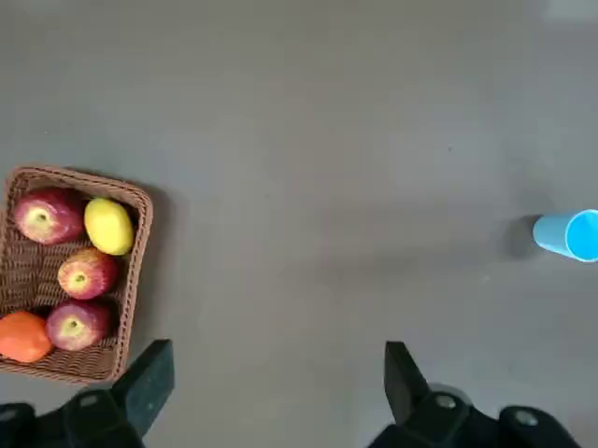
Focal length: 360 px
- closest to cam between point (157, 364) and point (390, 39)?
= point (157, 364)
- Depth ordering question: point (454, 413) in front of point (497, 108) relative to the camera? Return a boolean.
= True
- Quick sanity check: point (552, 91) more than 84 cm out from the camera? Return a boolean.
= False
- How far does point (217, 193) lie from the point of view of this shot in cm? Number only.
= 56.4
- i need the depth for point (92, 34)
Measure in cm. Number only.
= 52.7
